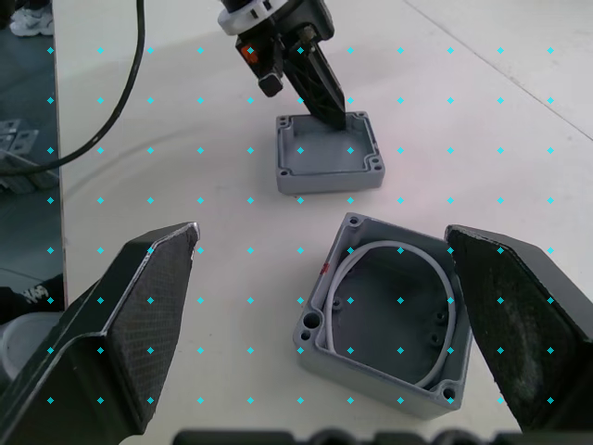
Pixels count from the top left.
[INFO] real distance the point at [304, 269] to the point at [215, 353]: 69 mm
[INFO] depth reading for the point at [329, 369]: 165 mm
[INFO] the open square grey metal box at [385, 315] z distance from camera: 184 mm
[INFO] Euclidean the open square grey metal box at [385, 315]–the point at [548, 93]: 271 mm
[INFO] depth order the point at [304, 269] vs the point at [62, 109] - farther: the point at [62, 109]
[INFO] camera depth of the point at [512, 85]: 323 mm
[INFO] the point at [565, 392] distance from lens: 60 mm
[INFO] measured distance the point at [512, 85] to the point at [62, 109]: 415 mm
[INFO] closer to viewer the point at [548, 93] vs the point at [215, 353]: the point at [215, 353]
